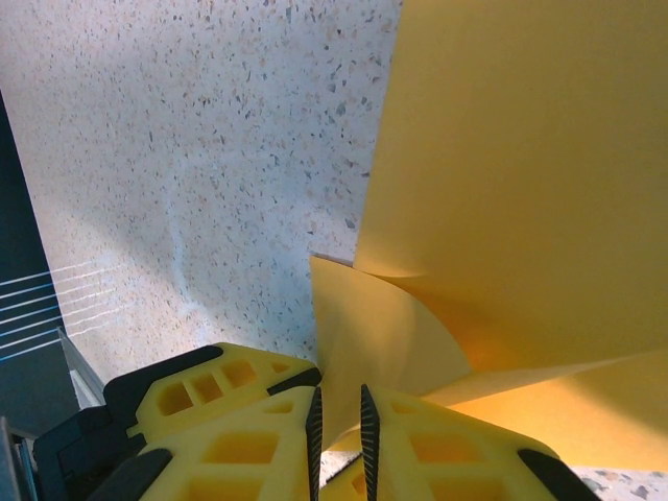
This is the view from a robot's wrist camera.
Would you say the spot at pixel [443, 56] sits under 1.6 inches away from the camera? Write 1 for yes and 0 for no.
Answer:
0
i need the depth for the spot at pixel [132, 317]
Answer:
I'd say 13.1 inches.
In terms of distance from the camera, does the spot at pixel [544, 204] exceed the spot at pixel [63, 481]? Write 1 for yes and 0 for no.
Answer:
0
